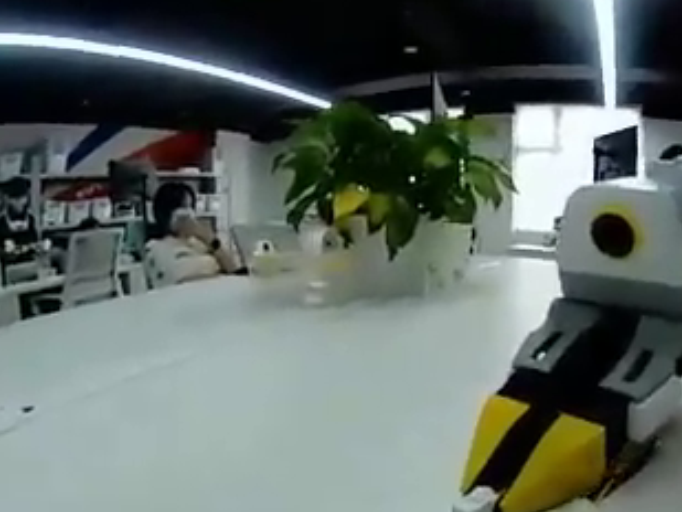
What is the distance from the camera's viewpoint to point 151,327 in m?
0.576

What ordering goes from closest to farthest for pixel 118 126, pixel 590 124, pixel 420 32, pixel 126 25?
pixel 126 25 → pixel 420 32 → pixel 590 124 → pixel 118 126

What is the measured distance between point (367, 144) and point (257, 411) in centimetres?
49.7

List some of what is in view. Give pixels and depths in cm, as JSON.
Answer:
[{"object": "potted plant", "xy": [389, 184], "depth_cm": 67.2}]

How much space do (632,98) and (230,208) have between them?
5.325 meters

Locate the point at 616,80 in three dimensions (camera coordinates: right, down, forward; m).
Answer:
(2.892, -2.173, 4.314)

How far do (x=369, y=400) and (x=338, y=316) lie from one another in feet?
0.962

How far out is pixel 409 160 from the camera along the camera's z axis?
67.9 centimetres

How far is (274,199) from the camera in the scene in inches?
259.50

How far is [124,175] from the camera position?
427.9 cm

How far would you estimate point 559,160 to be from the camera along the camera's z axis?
5055 mm

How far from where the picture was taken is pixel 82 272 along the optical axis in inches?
110.87

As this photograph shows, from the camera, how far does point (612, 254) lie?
7.75 inches

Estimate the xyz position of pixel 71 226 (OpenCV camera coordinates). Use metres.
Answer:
(-3.104, -0.520, 4.713)

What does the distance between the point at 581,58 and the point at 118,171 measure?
4794 millimetres

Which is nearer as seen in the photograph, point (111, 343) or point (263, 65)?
point (111, 343)

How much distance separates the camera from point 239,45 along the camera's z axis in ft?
14.666

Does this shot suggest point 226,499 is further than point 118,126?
No
